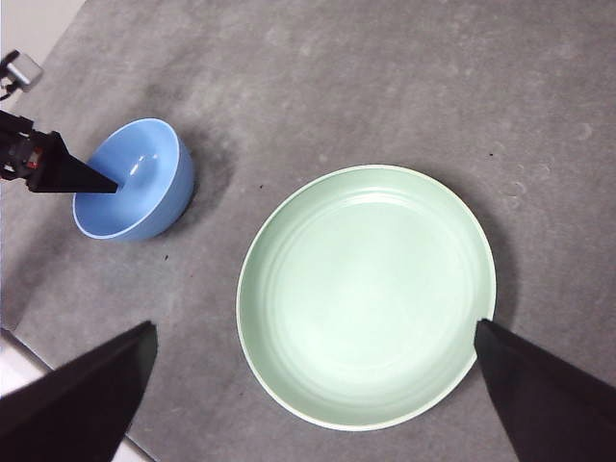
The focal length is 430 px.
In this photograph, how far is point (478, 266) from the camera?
299 millimetres

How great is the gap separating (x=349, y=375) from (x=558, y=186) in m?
0.20

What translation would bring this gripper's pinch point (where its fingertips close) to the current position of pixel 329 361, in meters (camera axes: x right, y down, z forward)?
(0.009, 0.069, 0.203)

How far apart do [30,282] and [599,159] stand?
23.08 inches

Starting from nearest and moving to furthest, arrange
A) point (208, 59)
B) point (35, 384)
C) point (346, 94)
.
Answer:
point (35, 384) → point (346, 94) → point (208, 59)

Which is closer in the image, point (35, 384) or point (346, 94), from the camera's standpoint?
point (35, 384)

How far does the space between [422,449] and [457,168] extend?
209 millimetres

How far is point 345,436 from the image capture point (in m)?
0.31

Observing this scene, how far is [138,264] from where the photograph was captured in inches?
17.88

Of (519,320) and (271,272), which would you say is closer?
(519,320)

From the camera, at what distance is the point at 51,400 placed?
0.267ft

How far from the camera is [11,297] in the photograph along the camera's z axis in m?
0.52

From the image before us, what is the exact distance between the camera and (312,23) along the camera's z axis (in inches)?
19.39

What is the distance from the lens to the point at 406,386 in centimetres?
29.5

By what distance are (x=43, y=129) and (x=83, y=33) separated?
18.7 centimetres

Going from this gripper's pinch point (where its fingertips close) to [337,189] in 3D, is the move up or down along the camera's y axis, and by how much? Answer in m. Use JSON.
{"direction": "up", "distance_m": 0.064}

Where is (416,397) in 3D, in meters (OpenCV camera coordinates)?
(0.065, 0.109, 0.283)

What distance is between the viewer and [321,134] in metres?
0.42

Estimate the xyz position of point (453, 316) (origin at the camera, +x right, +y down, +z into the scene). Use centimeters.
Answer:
(9.6, 6.0, 30.4)

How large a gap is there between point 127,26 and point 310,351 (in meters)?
0.59

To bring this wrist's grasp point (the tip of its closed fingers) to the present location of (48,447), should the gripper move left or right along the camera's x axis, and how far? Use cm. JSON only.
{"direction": "left", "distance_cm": 5.1}

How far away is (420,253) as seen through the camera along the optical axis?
33.2 centimetres

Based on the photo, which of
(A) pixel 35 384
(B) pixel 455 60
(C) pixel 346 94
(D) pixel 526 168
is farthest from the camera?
(C) pixel 346 94

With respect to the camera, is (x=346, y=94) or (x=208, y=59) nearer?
(x=346, y=94)

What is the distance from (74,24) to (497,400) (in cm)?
86.7

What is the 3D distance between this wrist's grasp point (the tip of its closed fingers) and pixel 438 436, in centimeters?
20.9

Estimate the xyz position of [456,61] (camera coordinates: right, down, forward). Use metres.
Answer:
(0.127, -0.152, 0.393)
